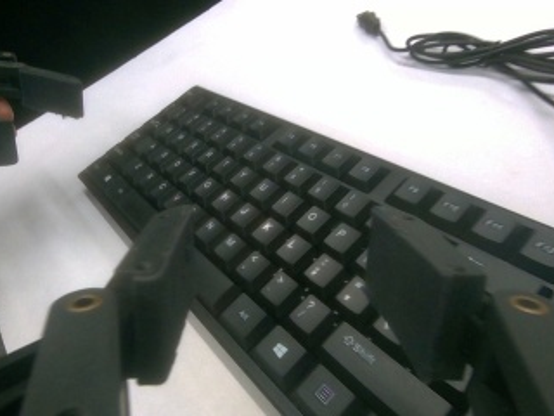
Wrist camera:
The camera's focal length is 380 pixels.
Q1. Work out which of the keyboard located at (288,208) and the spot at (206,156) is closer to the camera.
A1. the keyboard located at (288,208)

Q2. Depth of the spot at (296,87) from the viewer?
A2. ~319 mm

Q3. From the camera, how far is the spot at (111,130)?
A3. ~350 mm

